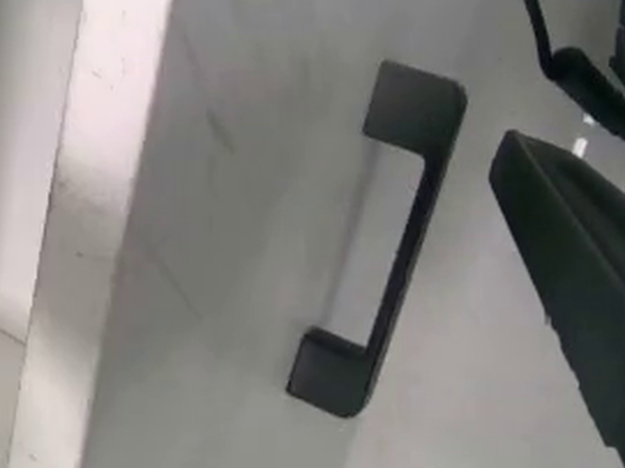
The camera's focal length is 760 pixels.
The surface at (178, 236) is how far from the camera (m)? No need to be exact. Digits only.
0.13
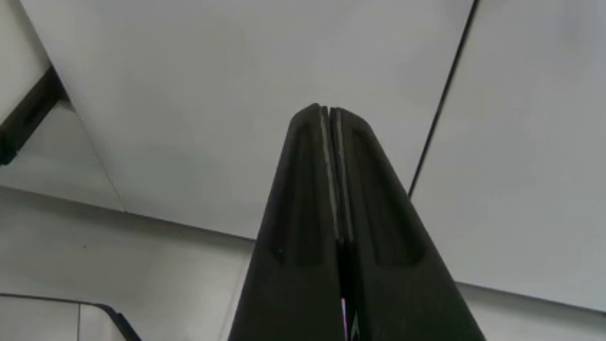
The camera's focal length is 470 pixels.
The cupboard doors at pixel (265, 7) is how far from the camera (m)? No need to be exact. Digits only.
0.38
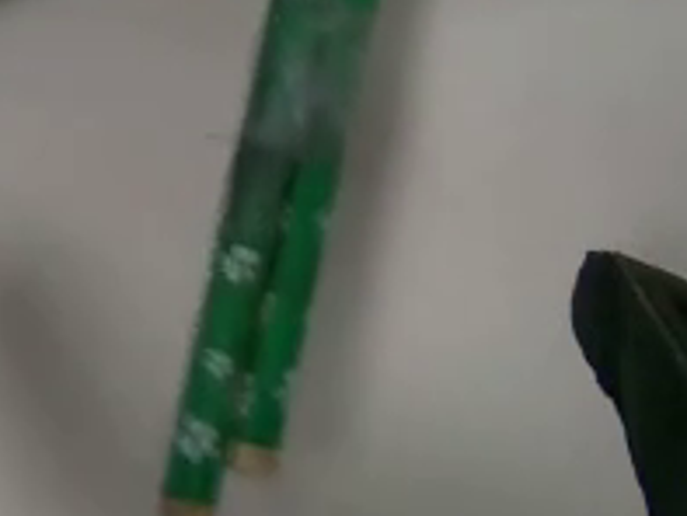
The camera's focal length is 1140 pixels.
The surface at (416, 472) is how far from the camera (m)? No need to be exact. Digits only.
0.20
